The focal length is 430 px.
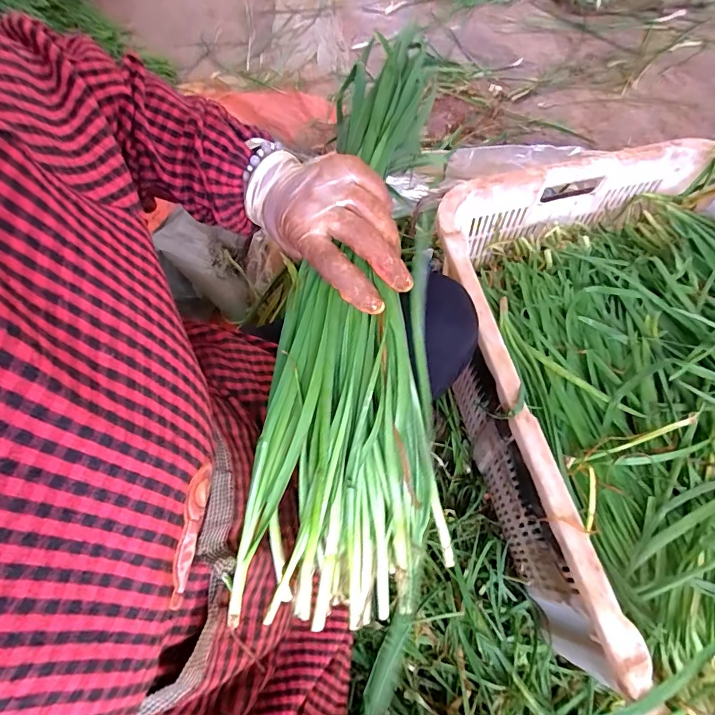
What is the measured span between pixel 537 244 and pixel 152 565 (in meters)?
0.678

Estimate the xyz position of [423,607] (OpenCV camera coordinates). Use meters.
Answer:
(0.100, 0.383, 0.655)

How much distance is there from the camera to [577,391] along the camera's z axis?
0.540 metres

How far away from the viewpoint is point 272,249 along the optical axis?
2.779 ft

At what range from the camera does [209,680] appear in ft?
0.913

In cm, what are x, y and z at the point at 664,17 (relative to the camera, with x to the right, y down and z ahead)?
(101.3, -112.5, 141.4)

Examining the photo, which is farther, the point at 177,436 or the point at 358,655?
the point at 358,655

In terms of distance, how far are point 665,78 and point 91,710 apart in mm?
1817

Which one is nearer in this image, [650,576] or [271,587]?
[271,587]

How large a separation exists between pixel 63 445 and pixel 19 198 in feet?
0.371

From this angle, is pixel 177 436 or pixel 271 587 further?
pixel 271 587

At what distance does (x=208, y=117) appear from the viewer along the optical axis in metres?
0.342

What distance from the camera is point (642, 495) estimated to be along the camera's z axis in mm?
467

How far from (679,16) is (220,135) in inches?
72.37

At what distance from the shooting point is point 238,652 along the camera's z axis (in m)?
0.300

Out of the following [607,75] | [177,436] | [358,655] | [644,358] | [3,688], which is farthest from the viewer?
[607,75]

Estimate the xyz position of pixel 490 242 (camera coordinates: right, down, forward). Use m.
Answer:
(0.223, -0.192, 0.716)

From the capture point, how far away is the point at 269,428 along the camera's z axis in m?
0.300

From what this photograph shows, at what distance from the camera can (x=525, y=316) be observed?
24.62 inches

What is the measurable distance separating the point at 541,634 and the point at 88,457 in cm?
70.7

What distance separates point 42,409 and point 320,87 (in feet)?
4.391

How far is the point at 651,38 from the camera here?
1316 millimetres

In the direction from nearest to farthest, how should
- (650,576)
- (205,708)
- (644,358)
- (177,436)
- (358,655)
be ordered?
(177,436), (205,708), (650,576), (644,358), (358,655)
